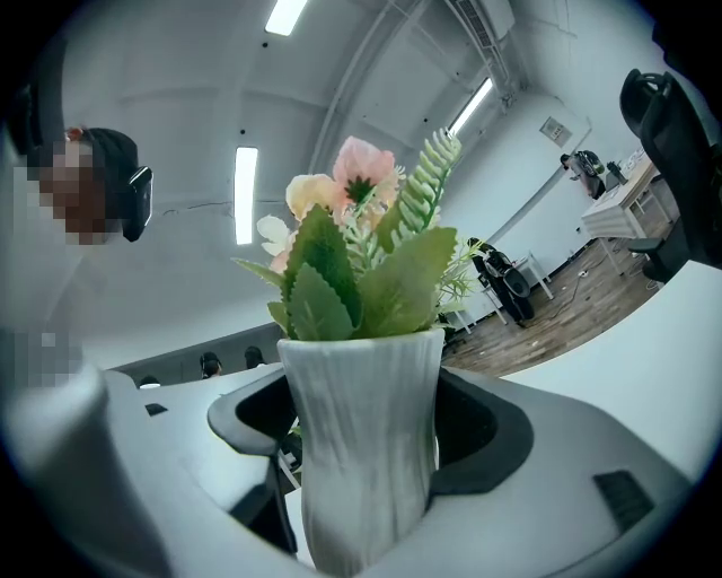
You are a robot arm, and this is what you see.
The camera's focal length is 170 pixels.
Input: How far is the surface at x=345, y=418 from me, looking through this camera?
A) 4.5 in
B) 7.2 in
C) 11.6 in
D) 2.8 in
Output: D
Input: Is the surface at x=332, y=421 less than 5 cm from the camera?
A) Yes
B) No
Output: B
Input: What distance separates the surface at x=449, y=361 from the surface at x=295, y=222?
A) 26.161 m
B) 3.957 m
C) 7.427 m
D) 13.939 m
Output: B
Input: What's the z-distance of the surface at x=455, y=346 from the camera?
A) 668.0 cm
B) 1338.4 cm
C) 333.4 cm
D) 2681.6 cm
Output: C
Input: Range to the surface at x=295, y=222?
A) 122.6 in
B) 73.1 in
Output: A
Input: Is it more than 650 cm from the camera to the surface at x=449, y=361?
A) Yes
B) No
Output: B
